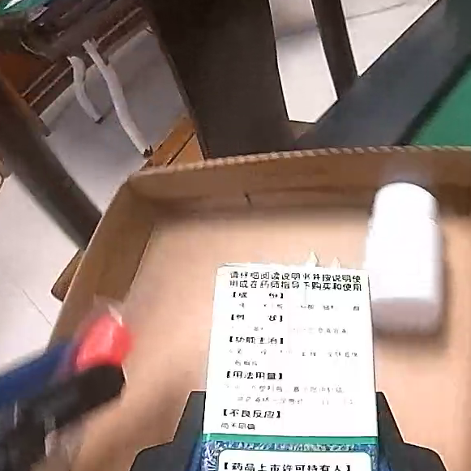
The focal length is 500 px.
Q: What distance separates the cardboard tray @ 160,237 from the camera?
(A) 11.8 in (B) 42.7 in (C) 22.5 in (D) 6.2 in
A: (A)
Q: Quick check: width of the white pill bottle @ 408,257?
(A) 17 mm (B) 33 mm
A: (B)
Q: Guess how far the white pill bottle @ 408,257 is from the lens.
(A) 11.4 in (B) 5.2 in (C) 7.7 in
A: (C)
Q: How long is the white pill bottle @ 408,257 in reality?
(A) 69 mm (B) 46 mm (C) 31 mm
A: (A)
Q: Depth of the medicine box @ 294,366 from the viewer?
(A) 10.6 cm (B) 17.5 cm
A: (A)
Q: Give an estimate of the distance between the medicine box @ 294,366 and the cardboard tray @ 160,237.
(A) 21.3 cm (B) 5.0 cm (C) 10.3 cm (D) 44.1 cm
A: (A)
